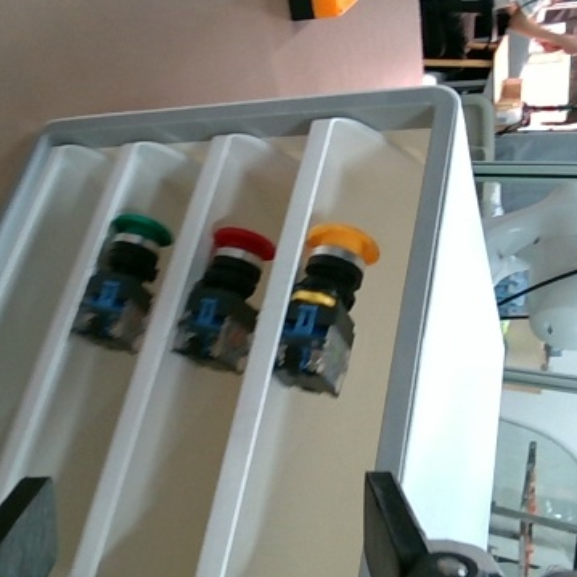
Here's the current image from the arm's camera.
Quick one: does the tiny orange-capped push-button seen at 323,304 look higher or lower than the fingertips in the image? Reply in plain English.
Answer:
In the image, the tiny orange-capped push-button seen at 323,304 appears higher than the fingertips.
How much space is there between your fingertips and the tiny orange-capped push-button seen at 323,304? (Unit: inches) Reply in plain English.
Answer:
Close to 6 inches.
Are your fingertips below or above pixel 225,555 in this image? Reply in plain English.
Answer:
In the image, the fingertips are above pixel 225,555.
